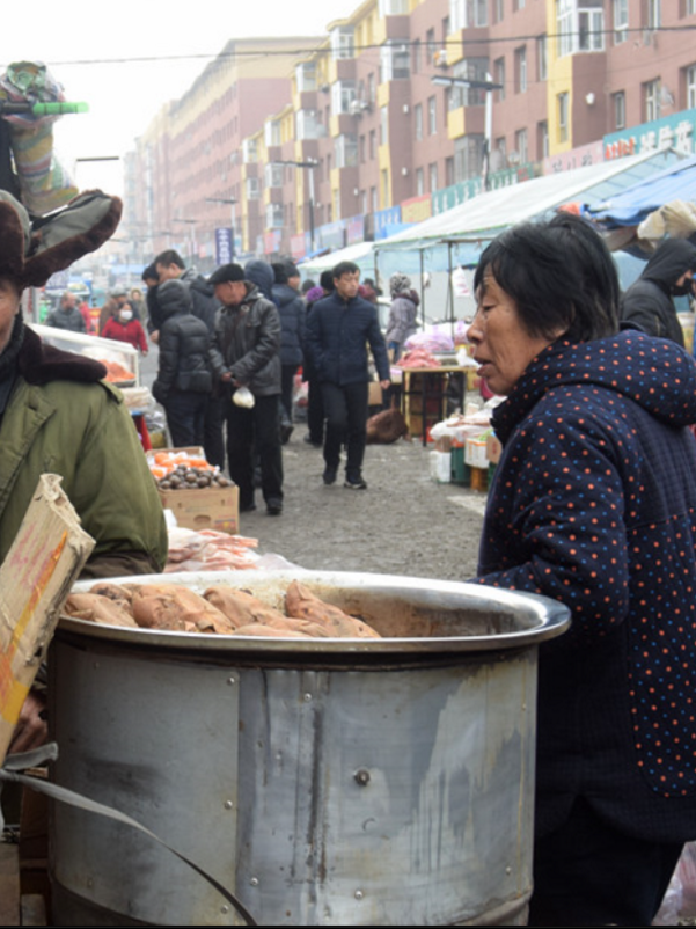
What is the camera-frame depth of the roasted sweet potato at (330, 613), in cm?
222.5
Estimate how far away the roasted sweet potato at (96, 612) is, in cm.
202.0
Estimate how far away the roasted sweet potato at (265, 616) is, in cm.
217.0
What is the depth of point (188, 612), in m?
2.09
